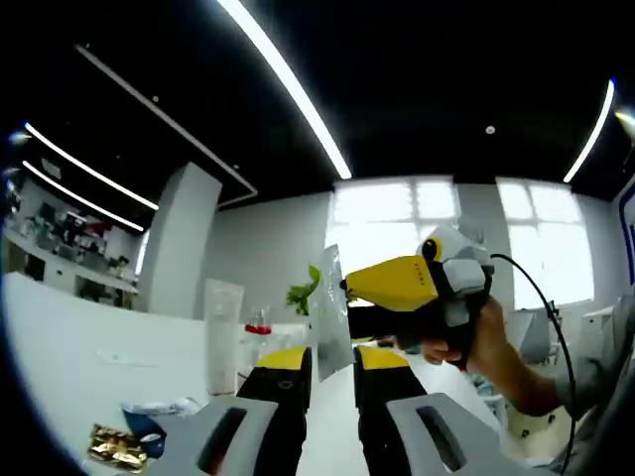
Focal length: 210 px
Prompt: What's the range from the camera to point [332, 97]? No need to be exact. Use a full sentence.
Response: The distance between the lens and point [332, 97] is 1.7 m.

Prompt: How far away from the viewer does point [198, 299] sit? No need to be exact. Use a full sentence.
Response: From the lens, point [198, 299] is about 2.8 m away.

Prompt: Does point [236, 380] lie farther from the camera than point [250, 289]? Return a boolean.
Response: false

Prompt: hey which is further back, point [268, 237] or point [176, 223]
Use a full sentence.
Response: Between point [268, 237] and point [176, 223], the more distant from the lens is point [268, 237].

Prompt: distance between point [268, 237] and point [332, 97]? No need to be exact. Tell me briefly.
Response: Straight-line distance, point [268, 237] to point [332, 97]: 2.1 m.

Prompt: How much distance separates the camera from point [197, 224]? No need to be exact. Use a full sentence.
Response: In this image, the depth of point [197, 224] is roughly 2.5 m.

